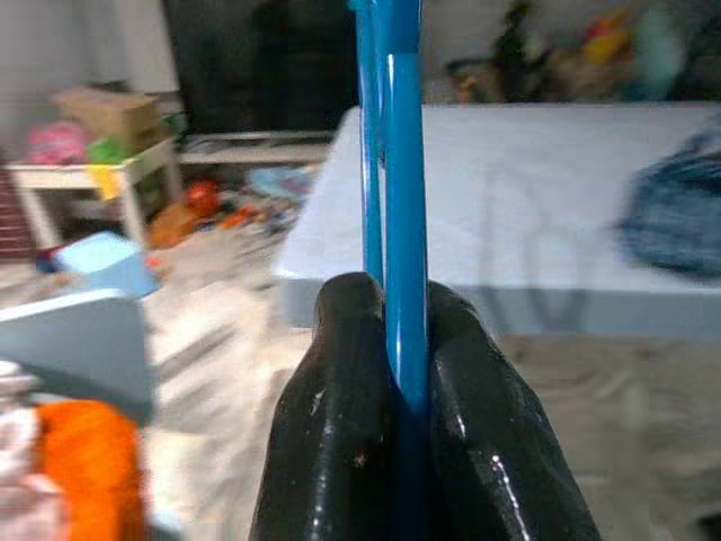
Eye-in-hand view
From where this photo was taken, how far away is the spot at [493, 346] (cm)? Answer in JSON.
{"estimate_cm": 7}
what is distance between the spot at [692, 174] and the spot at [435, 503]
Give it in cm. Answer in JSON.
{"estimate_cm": 44}
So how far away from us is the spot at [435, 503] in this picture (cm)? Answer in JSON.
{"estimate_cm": 6}
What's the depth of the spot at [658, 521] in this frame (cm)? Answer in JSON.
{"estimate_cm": 91}
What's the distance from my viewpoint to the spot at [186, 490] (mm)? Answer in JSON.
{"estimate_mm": 1001}
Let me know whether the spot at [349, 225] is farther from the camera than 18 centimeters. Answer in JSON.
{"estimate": true}
